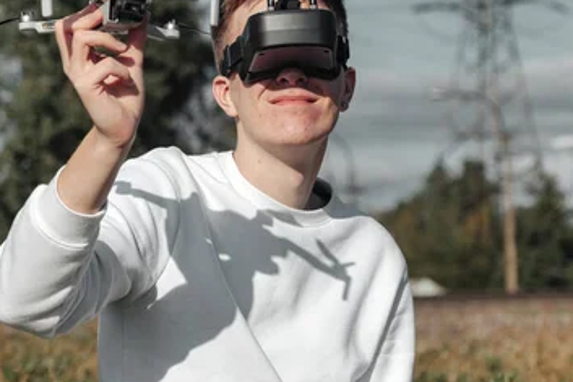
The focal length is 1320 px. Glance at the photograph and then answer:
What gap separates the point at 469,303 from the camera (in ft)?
42.2

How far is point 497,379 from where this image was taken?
4.55 meters

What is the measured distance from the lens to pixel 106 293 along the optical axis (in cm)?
239

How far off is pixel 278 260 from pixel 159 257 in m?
0.27

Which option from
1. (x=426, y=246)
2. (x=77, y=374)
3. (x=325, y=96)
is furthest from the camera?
(x=426, y=246)

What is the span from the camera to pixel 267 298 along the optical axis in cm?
269

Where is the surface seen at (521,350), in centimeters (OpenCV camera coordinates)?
(153, 103, 862)

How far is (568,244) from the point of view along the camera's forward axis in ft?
162

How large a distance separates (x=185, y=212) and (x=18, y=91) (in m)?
20.9

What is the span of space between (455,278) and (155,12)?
2365cm

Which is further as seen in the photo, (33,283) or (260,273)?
(260,273)

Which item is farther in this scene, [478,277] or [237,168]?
[478,277]

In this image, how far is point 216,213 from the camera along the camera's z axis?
2710 mm

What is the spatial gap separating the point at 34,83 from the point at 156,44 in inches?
88.2

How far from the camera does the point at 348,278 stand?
2843mm

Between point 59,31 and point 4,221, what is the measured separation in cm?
2253

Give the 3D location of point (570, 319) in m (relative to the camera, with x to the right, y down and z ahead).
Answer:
(2.38, 1.07, 11.13)

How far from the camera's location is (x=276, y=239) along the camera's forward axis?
2.73 m

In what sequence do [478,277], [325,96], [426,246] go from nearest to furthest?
1. [325,96]
2. [478,277]
3. [426,246]

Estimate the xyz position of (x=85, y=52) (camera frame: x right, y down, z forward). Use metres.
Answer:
(-0.34, -0.23, 2.23)

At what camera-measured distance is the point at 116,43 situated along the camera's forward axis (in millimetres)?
2229

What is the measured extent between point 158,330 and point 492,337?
790cm

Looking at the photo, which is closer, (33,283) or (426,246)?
(33,283)
